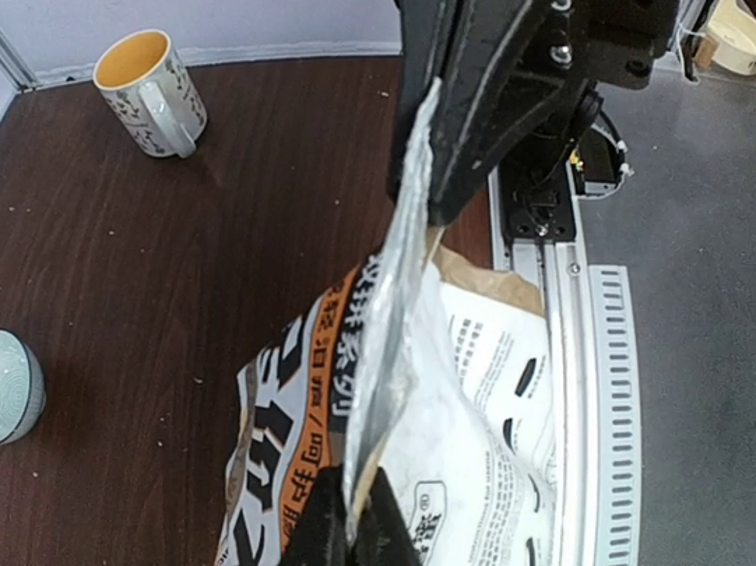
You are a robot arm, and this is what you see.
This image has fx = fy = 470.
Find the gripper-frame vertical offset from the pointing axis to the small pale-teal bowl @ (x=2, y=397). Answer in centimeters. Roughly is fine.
down: 20
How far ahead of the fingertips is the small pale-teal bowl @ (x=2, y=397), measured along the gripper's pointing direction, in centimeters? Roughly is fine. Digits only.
21
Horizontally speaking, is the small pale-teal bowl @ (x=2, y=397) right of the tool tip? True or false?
false
